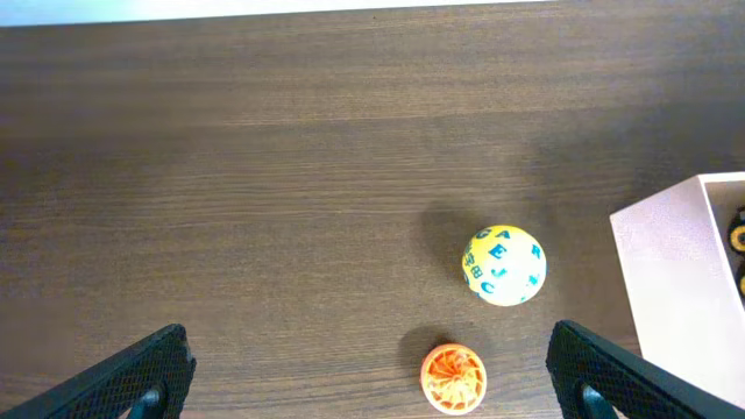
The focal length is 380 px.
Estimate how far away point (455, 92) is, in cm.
40.8
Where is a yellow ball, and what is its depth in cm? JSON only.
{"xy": [505, 265], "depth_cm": 29.0}
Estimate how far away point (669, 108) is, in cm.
40.1
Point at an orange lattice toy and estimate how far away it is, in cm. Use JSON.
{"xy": [454, 371], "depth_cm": 29.8}
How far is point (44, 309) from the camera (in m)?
0.343
